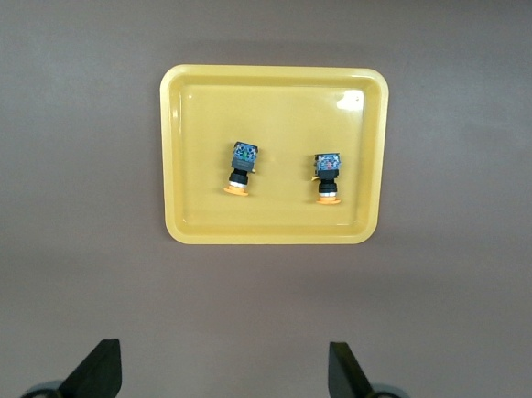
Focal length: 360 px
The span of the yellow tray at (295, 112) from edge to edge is 33 cm.
